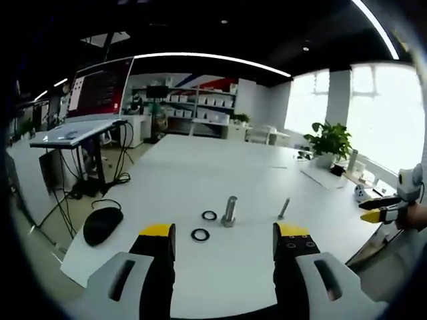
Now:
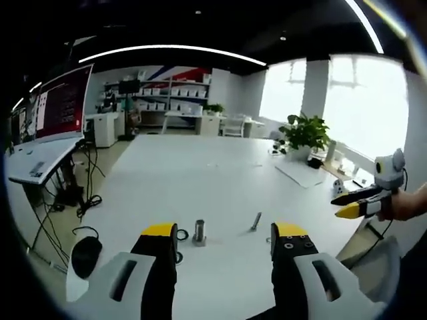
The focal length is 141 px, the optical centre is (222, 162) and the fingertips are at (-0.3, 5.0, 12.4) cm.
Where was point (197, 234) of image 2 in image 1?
[228, 214]
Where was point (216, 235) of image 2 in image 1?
[244, 219]
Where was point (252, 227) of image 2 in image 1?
[279, 215]
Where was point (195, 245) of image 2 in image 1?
[223, 225]
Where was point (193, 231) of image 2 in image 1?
[222, 212]
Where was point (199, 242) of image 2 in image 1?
[228, 222]
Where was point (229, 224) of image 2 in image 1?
[256, 211]
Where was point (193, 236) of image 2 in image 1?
[222, 216]
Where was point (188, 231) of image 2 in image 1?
[216, 213]
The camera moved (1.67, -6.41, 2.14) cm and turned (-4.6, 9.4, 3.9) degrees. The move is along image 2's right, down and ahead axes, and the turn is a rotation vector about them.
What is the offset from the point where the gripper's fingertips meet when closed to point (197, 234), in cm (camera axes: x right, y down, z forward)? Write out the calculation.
In image 1: (228, 214)
Lens distortion: too large to triangulate
Depth ≈ 25.6 cm
Right of the camera ≈ -5.0 cm
Down from the camera ≈ 14.6 cm
Offset = (right, down, depth) − fingertips = (-5.0, 14.6, 25.6) − (-0.3, 5.0, 12.4) = (-4.7, 9.6, 13.2) cm
Between the fingers? no
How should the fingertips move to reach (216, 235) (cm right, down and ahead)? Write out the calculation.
In image 1: (244, 219)
Lens distortion: too large to triangulate
Depth ≈ 30.1 cm
Right of the camera ≈ -1.4 cm
Down from the camera ≈ 17.4 cm
Offset = (right, down, depth) − fingertips = (-1.4, 17.4, 30.1) − (-0.3, 5.0, 12.4) = (-1.1, 12.4, 17.7) cm
Between the fingers? no
